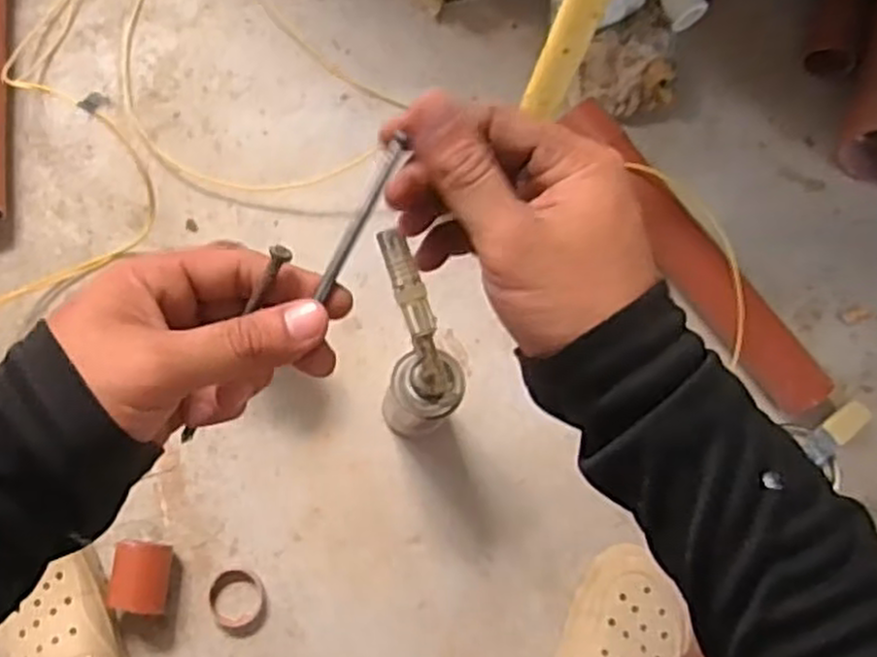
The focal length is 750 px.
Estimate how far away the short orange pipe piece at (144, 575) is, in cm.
76.4
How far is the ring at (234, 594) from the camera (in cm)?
77.4
